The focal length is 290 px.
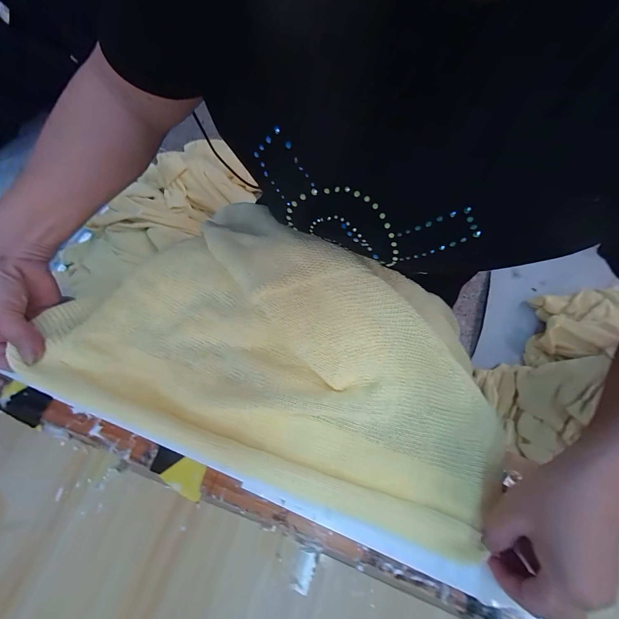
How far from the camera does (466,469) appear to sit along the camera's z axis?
269mm

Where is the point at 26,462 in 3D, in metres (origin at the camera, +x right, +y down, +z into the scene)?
(-0.297, 0.160, 0.298)

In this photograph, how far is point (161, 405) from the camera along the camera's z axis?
29.3cm

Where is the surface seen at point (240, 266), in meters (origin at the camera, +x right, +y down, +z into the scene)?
(-0.071, -0.043, 0.294)

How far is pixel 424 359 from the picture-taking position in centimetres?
28.0

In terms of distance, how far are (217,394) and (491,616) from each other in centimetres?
29.8

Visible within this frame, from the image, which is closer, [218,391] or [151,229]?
[218,391]

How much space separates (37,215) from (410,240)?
1.119 feet

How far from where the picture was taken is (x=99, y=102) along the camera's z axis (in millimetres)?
271

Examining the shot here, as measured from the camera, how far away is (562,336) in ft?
3.352

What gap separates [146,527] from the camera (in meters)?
0.278

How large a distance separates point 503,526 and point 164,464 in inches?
11.92

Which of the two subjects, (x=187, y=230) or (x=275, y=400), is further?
(x=187, y=230)

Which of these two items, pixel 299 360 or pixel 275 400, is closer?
pixel 275 400

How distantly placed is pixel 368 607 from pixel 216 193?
3.822ft

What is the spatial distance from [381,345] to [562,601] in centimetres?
20.3

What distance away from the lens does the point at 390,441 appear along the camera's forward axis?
0.941 feet

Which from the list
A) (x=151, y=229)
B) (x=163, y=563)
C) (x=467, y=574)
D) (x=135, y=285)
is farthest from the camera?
(x=151, y=229)

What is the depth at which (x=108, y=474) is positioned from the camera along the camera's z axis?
29.4cm

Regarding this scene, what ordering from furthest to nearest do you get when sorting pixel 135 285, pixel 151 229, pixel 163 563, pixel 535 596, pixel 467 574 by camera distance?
pixel 151 229 → pixel 135 285 → pixel 163 563 → pixel 467 574 → pixel 535 596

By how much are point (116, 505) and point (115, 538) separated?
1.10 inches

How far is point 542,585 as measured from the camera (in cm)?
20.0

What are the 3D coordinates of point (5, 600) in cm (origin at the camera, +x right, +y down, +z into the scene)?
(-27.8, 26.5, 26.0)
